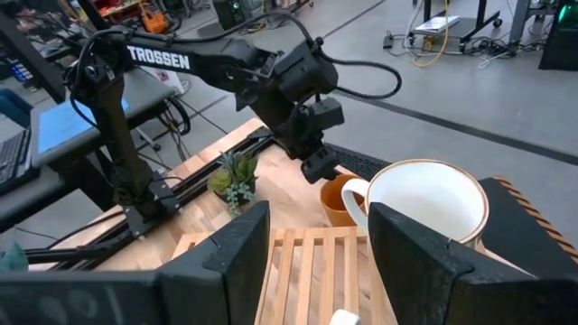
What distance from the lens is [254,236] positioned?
8.0 centimetres

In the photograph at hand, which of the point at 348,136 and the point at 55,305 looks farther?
the point at 348,136

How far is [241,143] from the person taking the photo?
879 mm

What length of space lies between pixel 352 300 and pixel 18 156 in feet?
4.63

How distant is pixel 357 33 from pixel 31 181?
329.1 centimetres

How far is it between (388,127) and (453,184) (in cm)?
189.0

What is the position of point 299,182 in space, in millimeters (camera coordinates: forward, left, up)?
(703, -22, -41)

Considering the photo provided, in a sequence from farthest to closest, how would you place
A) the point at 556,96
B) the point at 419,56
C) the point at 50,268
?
the point at 419,56, the point at 556,96, the point at 50,268

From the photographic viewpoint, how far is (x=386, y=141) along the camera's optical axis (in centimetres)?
193.0

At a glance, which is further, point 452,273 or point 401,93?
point 401,93

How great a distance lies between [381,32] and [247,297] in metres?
3.65

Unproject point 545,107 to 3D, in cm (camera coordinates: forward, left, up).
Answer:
(178.4, -156.2, 35.4)

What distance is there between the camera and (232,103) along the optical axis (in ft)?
9.51

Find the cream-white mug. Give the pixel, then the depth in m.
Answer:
[424,203], 0.240 m

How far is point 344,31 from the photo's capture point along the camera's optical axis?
3.54 m

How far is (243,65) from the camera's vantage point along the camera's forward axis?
0.39 m

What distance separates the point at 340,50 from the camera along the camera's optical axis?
3170mm

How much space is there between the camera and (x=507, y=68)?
2196 mm
